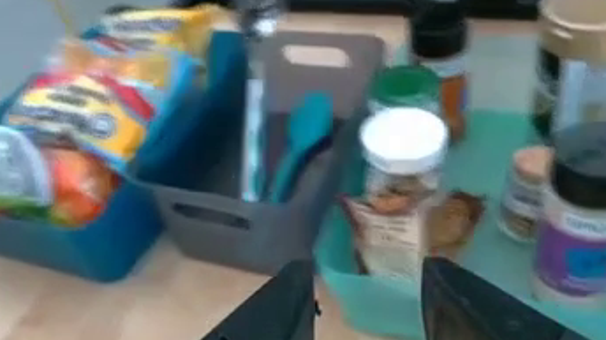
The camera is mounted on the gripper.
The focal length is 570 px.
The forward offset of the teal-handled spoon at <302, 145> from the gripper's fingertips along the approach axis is 35.4 centimeters.
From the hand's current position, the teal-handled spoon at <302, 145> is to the left.
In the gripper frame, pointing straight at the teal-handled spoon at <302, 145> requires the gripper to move down.
